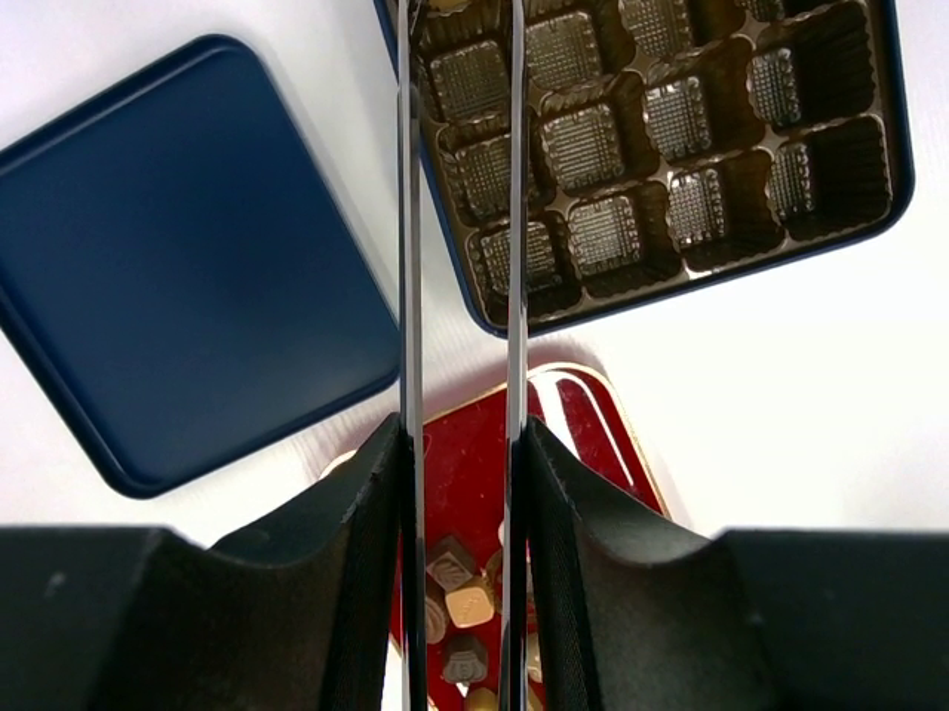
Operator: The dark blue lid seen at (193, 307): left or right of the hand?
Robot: left
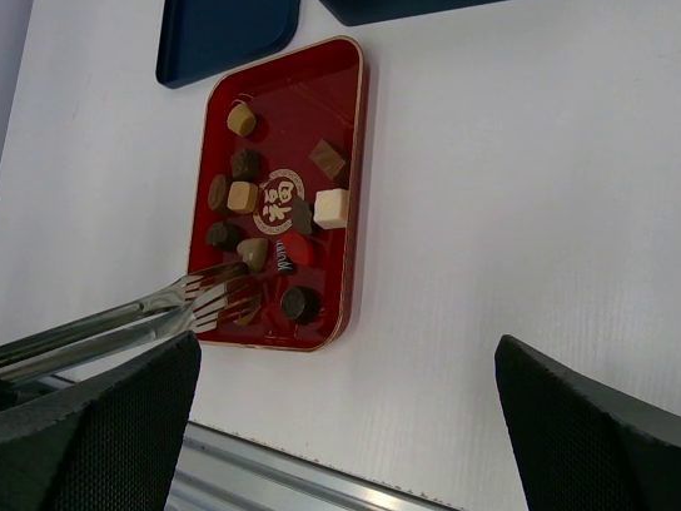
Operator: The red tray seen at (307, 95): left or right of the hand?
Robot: left
